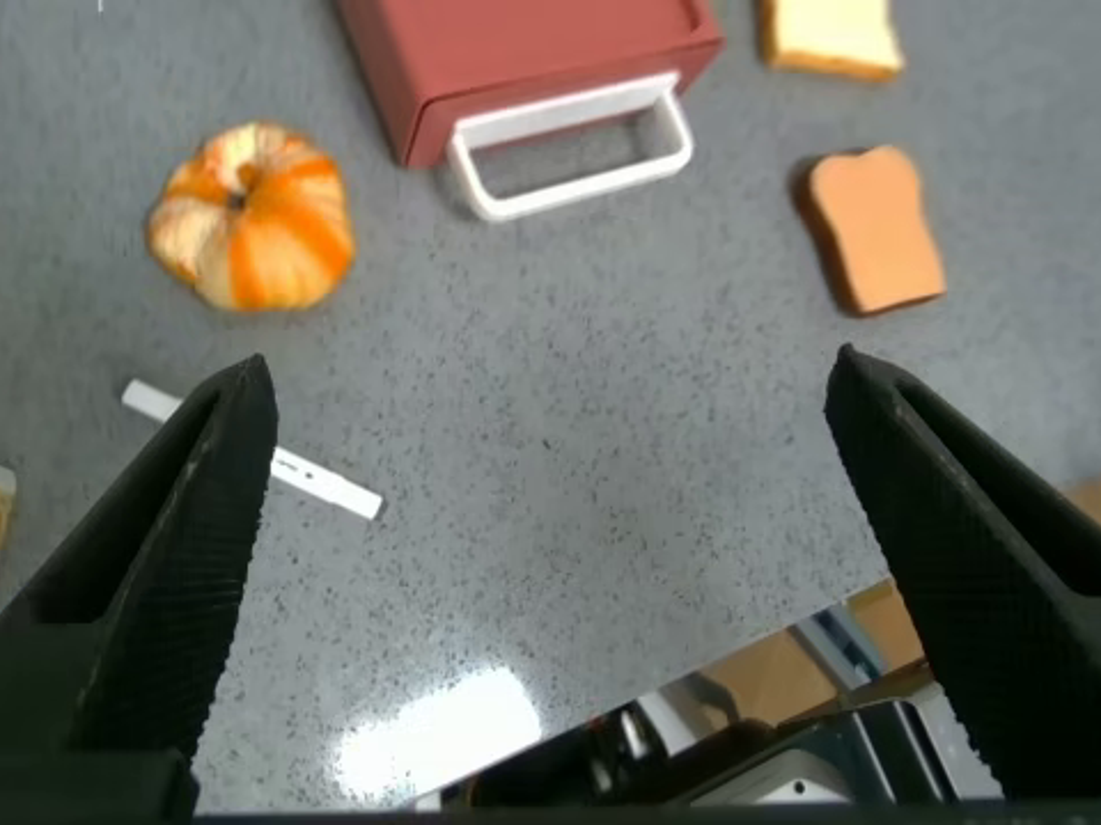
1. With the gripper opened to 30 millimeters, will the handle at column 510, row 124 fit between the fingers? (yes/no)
No.
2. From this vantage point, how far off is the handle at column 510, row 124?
16.7 inches.
